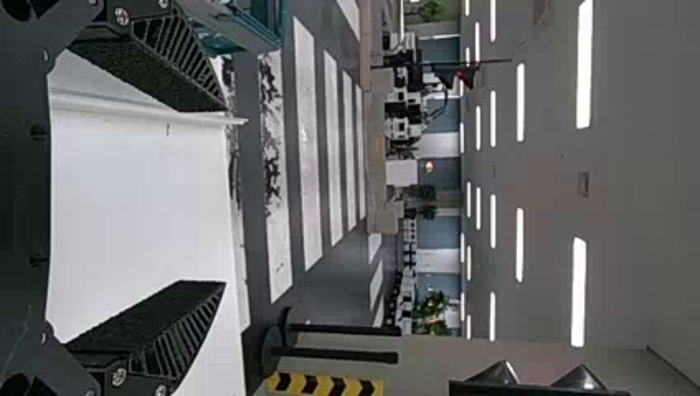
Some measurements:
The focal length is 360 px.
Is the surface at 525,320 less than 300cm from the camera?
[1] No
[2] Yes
1
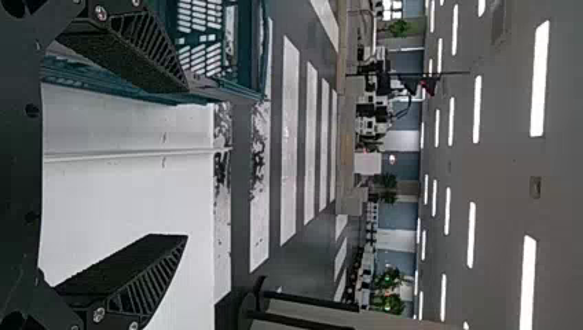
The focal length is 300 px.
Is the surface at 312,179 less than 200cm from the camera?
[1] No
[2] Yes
1
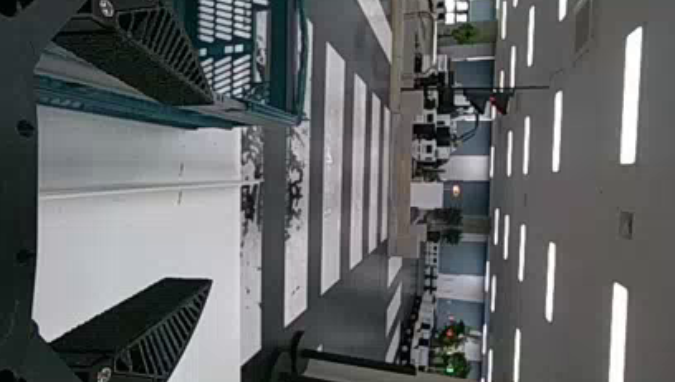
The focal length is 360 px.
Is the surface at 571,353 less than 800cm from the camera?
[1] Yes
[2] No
1
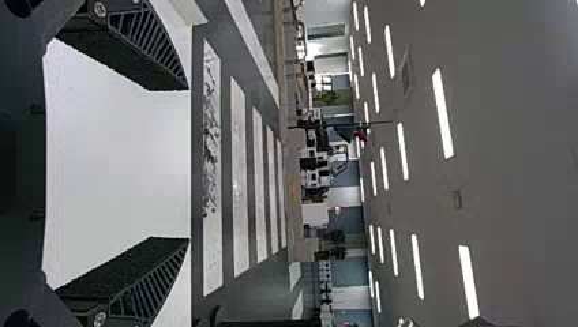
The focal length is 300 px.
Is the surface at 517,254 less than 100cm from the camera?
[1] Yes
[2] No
2
